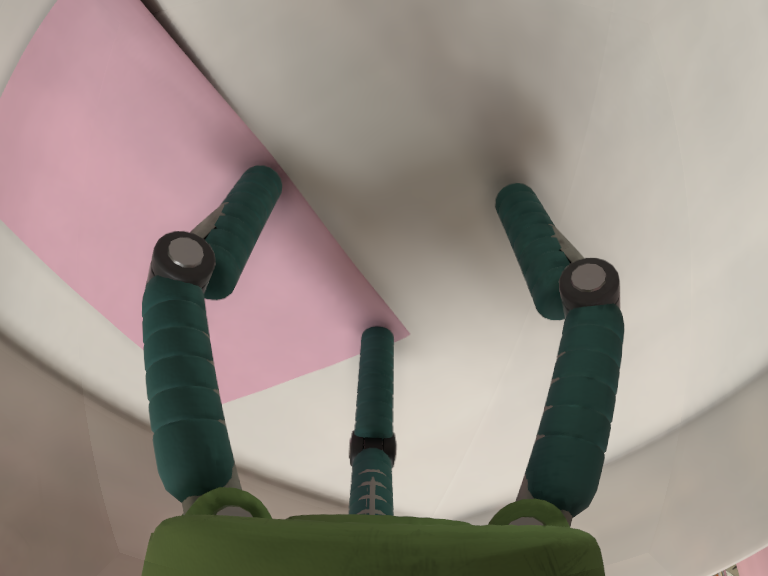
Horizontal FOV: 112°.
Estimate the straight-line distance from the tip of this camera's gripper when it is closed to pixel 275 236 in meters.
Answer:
0.039

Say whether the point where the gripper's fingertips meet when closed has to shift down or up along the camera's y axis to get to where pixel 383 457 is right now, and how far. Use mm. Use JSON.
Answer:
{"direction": "down", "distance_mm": 67}

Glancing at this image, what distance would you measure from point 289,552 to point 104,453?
0.249 metres

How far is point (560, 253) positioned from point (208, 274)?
8.0 centimetres

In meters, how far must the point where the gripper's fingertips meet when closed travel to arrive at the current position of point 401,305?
0.034

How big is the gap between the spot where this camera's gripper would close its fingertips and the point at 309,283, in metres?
0.033

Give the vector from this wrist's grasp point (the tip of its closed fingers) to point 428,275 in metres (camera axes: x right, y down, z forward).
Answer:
(0.017, 0.005, 0.019)

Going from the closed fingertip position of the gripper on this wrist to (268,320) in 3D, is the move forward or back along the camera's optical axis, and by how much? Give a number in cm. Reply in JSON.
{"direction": "forward", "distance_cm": 2.8}

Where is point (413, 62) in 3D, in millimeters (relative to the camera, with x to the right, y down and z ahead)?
(8, -63, 96)

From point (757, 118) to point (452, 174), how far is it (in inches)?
5.45

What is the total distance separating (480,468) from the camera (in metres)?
0.284

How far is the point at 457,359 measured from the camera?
18.4 centimetres

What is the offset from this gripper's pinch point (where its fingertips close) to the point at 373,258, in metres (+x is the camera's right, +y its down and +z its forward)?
(-0.004, -0.001, 0.012)

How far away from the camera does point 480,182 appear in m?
0.123

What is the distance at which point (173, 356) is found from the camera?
0.061m

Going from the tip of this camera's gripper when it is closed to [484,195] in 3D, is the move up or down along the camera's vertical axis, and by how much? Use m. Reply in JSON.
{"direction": "up", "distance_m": 0.021}

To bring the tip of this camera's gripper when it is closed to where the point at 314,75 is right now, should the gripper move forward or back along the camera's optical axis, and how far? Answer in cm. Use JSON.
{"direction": "back", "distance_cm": 3.2}

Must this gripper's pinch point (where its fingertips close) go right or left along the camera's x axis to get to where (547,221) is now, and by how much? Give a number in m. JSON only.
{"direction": "right", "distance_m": 0.044}

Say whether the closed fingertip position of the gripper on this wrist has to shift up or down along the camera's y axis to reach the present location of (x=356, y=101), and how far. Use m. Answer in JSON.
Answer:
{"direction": "up", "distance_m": 0.044}

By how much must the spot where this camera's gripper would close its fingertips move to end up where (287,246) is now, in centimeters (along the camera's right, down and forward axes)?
(-3.4, -0.5, 0.4)
